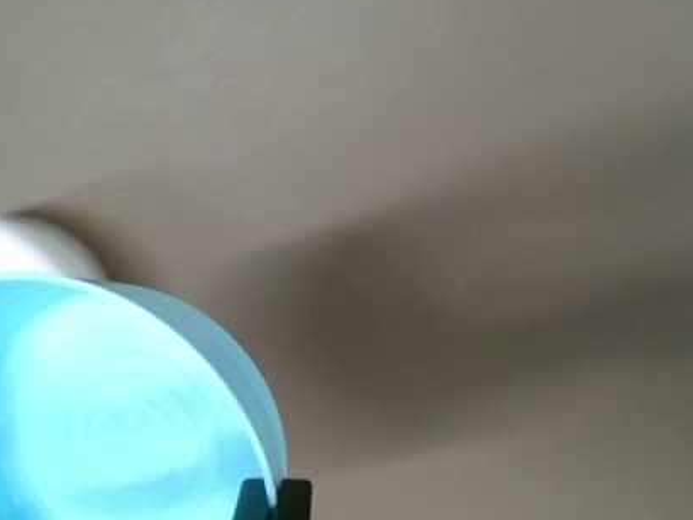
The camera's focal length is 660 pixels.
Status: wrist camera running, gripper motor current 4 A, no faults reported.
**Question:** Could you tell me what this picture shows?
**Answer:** A close-up of a light blue round container with its rim between black gripper tips, next to a partly hidden white object, with soft shadows across a plain beige-grey surface.

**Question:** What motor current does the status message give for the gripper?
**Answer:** 4 A

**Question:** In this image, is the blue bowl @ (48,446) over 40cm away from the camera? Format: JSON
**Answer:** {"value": false}

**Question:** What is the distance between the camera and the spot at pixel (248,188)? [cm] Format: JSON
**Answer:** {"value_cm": 31.7}

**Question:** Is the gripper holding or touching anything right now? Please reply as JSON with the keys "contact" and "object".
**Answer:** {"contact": true, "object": "light blue round container"}

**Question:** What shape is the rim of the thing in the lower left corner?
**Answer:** Its rim is round.

